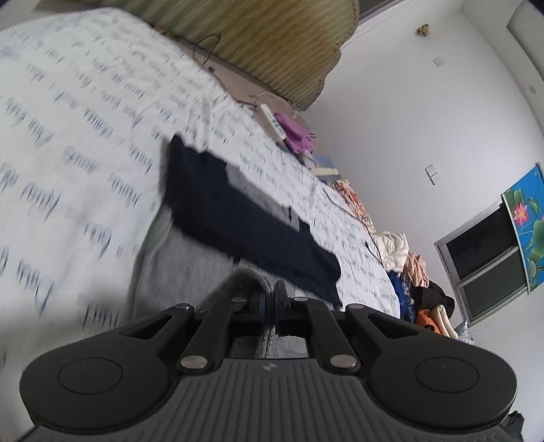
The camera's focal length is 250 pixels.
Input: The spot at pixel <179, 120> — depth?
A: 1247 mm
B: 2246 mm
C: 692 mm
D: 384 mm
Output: D
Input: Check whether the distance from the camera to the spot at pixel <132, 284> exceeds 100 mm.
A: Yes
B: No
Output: A
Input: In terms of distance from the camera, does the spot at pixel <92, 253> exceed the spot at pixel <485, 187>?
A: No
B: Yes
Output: A
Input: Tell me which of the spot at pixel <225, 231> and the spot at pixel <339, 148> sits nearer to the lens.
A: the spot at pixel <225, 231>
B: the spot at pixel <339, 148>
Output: A
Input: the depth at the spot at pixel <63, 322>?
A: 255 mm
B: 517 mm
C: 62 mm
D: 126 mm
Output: D
